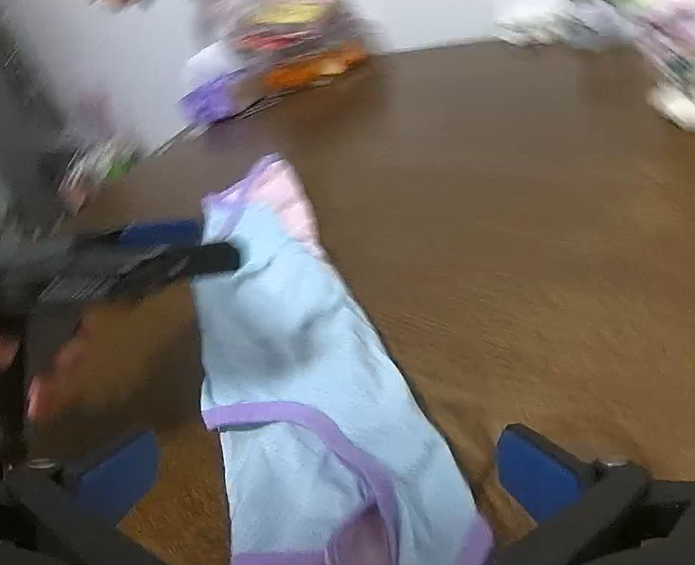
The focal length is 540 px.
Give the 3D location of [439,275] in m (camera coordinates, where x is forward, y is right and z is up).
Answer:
(0.342, 0.058, 0.005)

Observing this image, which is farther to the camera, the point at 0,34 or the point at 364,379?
the point at 0,34

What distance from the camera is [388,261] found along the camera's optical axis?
37.9 cm

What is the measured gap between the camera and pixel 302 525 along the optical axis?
23.5 cm

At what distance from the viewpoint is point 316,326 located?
34.4 cm

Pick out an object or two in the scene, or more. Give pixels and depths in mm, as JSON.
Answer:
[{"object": "wooden bench", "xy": [621, 279], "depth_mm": 269}]

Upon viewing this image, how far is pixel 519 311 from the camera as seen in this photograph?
286 millimetres

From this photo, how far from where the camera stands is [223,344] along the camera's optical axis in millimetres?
372

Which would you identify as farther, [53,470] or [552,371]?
[552,371]

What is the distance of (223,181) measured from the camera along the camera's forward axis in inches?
27.12

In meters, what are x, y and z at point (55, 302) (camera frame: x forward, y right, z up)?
(0.234, -0.138, -0.009)

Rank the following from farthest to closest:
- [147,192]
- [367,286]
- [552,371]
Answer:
[147,192], [367,286], [552,371]

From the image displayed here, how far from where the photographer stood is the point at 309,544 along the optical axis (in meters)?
0.225

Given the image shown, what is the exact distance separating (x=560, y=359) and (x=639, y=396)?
47mm

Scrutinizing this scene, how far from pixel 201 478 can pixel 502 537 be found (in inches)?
6.82

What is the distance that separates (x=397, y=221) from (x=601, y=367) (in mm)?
220

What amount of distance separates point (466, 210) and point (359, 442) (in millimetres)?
199

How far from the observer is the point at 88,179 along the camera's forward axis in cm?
216.4
